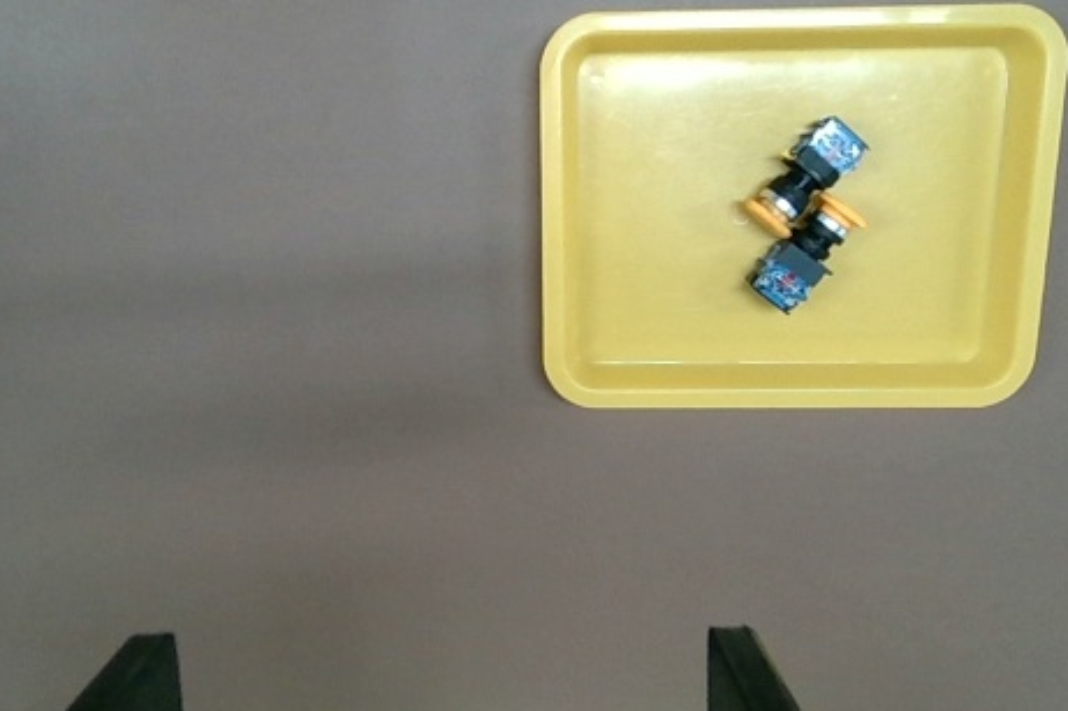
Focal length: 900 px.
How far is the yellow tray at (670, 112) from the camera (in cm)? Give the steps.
Actual size ≈ 33.4 cm
Edges: (543, 206), (1050, 206)
Apparent size = 1050 - 543 = 507 px
Distance = focal length · actual size / apparent size = 900 · 33.4 / 507 = 59.3 cm
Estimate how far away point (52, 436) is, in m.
0.682
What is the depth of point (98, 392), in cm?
67.2
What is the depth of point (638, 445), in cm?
65.8
